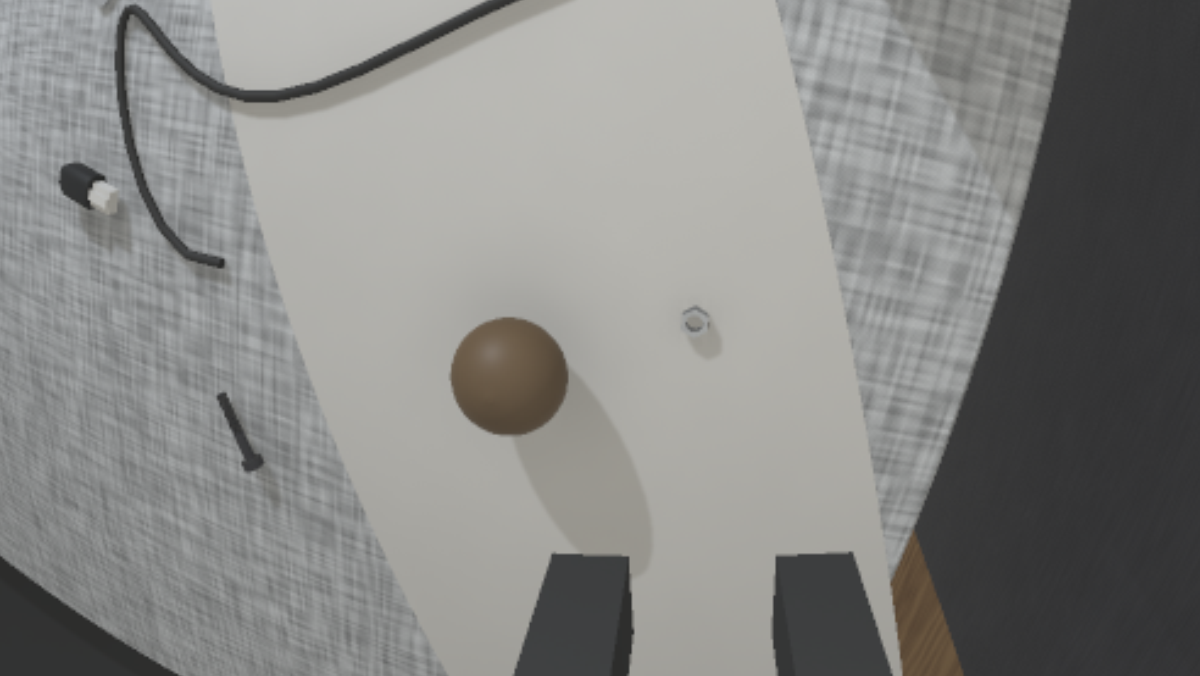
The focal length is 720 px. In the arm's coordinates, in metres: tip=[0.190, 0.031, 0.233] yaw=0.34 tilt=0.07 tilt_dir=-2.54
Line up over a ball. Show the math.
Ball: at (508, 377)
Where the gripper would land: (730, 301)
Gap right in the image ≈ -0.072 m
Gap up in the image ≈ -0.016 m
Image right, in the arm's axes = (cos(yaw), sin(yaw)) = (cos(0.34), sin(0.34)) = (0.943, 0.333)
Image up, in the arm's axes = (-sin(yaw), cos(yaw)) = (-0.333, 0.943)
Move = gap right × image right + gap up × image up = -0.072 × (0.943, 0.333) + (-0.016) × (-0.333, 0.943) = (-0.063, -0.039) m
Goal = tip + move = (0.190, 0.031) + (-0.063, -0.039) = (0.127, -0.008) m
Distance to move = √((-0.063)² + (-0.039)²) = 0.074 m
Lined up before the move (within 0.02 m)? 0.074 ≥ 0.02, so no
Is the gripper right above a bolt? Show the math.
Bolt: at (240, 435)
Where the gripper would land: (730, 301)
Gap right in the image ≈ -0.228 m
Gap up in the image ≈ -0.069 m
Image right, in the arm's axes = (cos(yaw), sin(yaw)) = (cos(0.34), sin(0.34)) = (0.943, 0.333)
Image up, in the arm's axes = (-sin(yaw), cos(yaw)) = (-0.333, 0.943)
Move = gap right × image right + gap up × image up = -0.228 × (0.943, 0.333) + (-0.069) × (-0.333, 0.943) = (-0.192, -0.141) m
Goal = tip + move = (0.190, 0.031) + (-0.192, -0.141) = (-0.002, -0.110) m
Distance to move = √((-0.192)² + (-0.141)²) = 0.238 m
Lined up (within 0.02 m)? 0.238 ≥ 0.02, so no
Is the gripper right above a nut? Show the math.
Nut: at (693, 330)
Where the gripper would land: (730, 301)
Gap right in the image ≈ -0.013 m
Gap up in the image ≈ -0.010 m
Image right, in the arm's axes = (cos(yaw), sin(yaw)) = (cos(0.34), sin(0.34)) = (0.943, 0.333)
Image up, in the arm's axes = (-sin(yaw), cos(yaw)) = (-0.333, 0.943)
Move = gap right × image right + gap up × image up = -0.013 × (0.943, 0.333) + (-0.010) × (-0.333, 0.943) = (-0.009, -0.014) m
Goal = tip + move = (0.190, 0.031) + (-0.009, -0.014) = (0.181, 0.017) m
Distance to move = √((-0.009)² + (-0.014)²) = 0.017 m
Lined up (within 0.02 m)? 0.017 < 0.02, so yes
